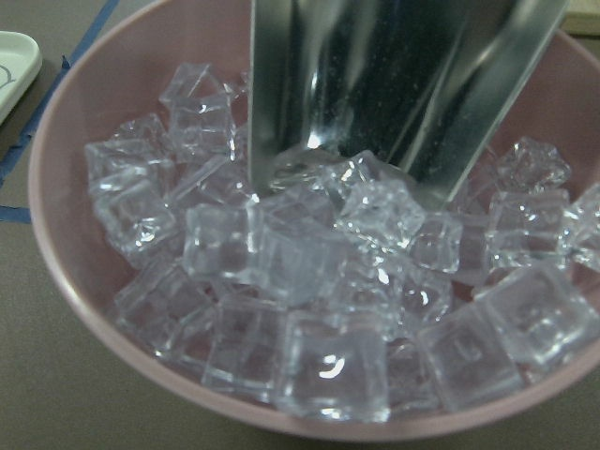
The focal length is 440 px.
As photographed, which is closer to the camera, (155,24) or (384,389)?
(384,389)

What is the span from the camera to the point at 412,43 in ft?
0.576

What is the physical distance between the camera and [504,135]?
198 millimetres

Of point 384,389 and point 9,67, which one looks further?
point 9,67

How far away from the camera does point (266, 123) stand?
18.6cm

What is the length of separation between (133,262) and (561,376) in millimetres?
131

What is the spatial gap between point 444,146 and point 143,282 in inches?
5.15

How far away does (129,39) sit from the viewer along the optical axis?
18.0cm

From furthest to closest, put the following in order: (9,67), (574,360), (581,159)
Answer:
(9,67), (581,159), (574,360)

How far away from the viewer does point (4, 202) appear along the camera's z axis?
246mm

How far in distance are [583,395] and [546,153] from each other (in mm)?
108

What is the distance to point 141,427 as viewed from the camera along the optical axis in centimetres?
18.3

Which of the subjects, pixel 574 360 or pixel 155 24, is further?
pixel 155 24

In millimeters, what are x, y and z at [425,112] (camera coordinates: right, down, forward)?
(53, -49, 185)

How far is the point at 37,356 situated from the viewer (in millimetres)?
199

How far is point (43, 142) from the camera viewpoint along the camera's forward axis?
0.490 feet

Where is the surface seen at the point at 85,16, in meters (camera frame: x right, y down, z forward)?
(-0.173, -0.170, 0.350)

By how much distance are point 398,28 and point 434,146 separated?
5.0cm

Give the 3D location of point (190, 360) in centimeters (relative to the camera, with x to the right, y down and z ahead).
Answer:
(-3.3, 4.1, 13.3)

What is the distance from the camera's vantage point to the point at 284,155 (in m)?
0.192

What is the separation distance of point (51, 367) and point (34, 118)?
0.567 ft

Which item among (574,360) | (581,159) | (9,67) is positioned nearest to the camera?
(574,360)

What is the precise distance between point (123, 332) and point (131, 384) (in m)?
0.099
